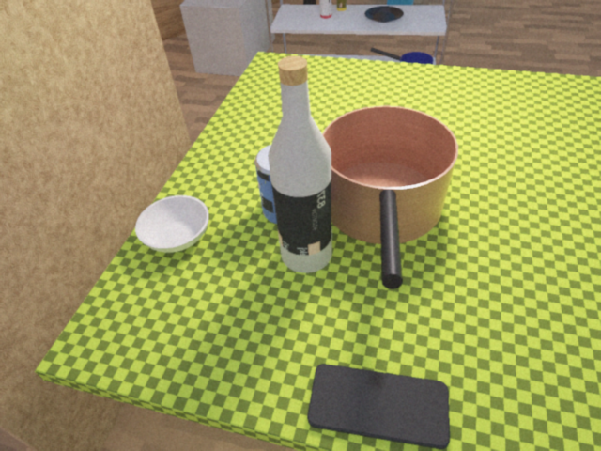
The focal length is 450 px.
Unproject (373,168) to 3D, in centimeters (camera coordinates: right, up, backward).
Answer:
(12.8, 10.0, -79.8)

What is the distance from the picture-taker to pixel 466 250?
66.6 centimetres

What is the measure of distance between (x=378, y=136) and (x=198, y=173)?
0.327 m

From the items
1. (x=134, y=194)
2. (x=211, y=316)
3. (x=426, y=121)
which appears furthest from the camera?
(x=134, y=194)

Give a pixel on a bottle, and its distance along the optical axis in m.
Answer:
[300,175], 0.521 m

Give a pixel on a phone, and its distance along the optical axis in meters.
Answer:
(380, 406), 0.510 meters

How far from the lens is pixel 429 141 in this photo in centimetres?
73.0

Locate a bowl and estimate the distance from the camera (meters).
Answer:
[173,224], 0.732 meters

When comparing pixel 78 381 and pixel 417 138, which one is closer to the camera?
pixel 78 381

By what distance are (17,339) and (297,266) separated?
0.624 meters

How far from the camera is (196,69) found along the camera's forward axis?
2620 mm

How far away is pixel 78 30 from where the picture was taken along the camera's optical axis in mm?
918

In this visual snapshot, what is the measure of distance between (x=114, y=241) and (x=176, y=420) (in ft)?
1.751

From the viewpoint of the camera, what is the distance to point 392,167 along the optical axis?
797 millimetres

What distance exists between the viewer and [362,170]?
31.34 inches

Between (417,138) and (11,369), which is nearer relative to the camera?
(417,138)

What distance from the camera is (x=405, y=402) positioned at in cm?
51.1

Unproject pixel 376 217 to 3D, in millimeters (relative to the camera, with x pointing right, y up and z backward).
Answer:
(107, 11, -642)

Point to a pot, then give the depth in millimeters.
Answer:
[389,162], 806 millimeters

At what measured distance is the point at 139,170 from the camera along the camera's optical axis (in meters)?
1.197

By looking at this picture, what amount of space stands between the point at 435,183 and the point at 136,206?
0.861 m
